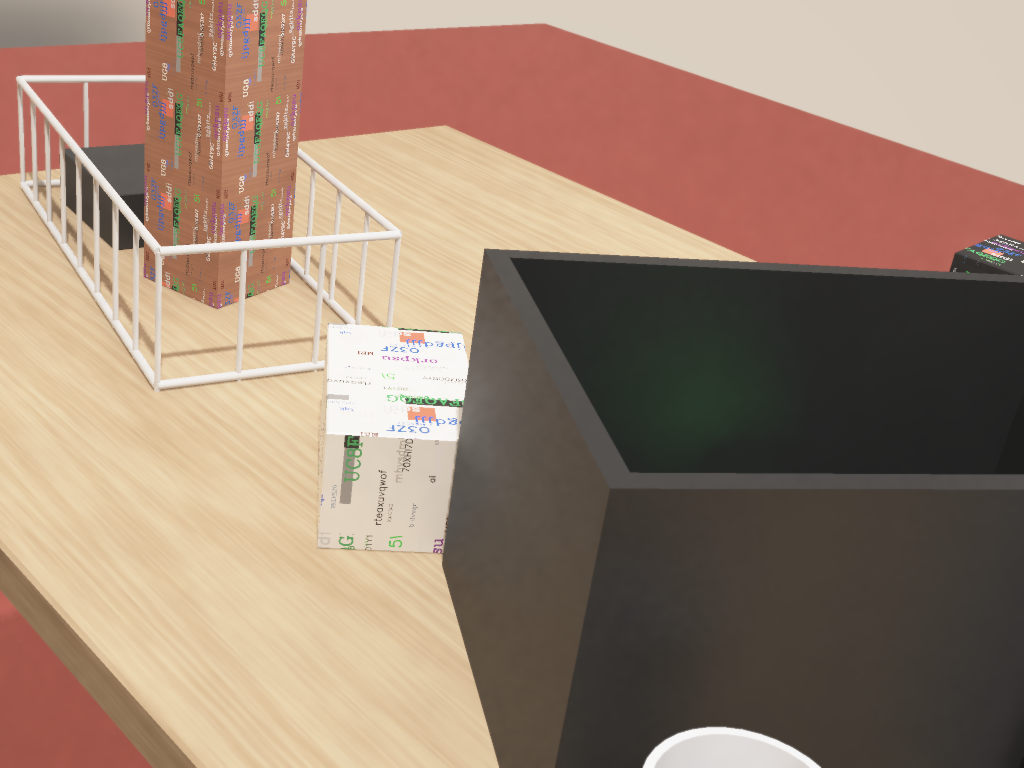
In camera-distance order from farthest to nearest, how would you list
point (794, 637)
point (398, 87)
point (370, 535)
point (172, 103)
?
1. point (398, 87)
2. point (172, 103)
3. point (370, 535)
4. point (794, 637)

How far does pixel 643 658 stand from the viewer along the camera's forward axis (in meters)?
0.430

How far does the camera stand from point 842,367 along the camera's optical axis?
62.6 centimetres

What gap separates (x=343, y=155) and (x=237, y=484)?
60.7cm

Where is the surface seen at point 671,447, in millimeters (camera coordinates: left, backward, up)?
(-78, -626, -31)

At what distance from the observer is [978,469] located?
67.5cm

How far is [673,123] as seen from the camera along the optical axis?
519.9 centimetres

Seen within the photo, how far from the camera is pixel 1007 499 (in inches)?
16.99

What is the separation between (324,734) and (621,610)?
16.9cm

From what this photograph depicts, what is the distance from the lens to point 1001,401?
657 mm

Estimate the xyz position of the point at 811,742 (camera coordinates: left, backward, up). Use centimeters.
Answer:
(-10.9, -46.6, -13.1)

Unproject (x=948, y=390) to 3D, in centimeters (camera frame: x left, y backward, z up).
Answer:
(-22.1, -64.7, -0.3)

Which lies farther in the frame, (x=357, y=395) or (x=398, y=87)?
(x=398, y=87)

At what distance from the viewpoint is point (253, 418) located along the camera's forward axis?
74.8cm

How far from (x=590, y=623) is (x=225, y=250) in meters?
0.407

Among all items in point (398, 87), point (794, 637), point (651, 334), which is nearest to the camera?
point (794, 637)

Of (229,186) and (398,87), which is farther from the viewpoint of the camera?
(398,87)

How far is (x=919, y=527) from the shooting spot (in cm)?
42.9

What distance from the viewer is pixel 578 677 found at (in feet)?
1.402

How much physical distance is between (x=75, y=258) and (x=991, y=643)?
2.227 ft

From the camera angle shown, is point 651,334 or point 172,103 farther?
point 172,103

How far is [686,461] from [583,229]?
525mm
